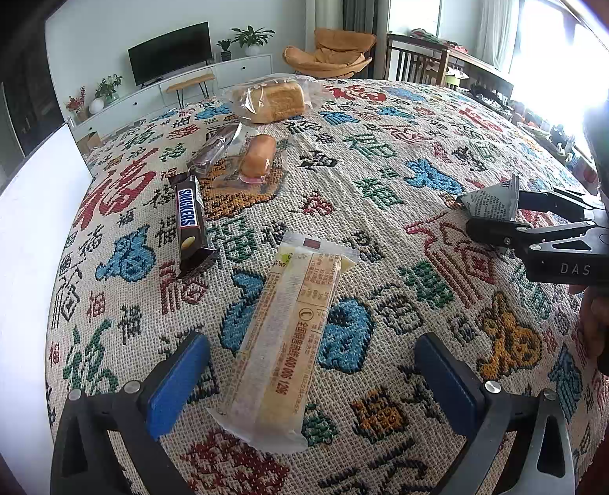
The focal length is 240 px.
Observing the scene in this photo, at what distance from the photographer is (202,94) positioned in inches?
77.11

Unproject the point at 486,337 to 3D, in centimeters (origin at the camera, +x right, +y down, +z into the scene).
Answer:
(10.2, 4.8, 10.0)

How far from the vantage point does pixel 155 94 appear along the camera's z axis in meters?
1.74

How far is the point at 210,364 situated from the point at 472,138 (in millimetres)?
415

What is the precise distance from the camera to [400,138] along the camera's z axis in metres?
0.25

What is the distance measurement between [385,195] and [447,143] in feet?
0.49

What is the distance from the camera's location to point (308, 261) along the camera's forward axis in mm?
117

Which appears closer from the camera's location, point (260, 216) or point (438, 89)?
point (260, 216)

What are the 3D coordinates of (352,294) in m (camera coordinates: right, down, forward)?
(0.025, 0.024, 0.123)

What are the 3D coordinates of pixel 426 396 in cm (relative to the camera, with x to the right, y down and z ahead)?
(5.7, 6.8, 8.6)

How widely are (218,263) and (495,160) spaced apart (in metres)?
0.35

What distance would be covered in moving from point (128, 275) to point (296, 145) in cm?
18.7

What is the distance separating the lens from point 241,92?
228 mm

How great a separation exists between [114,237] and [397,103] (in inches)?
17.32

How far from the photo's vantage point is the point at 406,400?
87 mm

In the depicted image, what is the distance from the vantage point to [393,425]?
80mm

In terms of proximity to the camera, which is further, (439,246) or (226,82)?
(226,82)

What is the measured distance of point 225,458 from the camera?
7.2cm

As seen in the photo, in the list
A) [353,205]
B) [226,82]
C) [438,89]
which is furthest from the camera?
[226,82]

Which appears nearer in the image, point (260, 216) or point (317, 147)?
point (260, 216)

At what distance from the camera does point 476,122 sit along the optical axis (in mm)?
335

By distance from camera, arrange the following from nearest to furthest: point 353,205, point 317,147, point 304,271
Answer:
point 304,271 → point 353,205 → point 317,147

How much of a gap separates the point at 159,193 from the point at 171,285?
4.18 inches
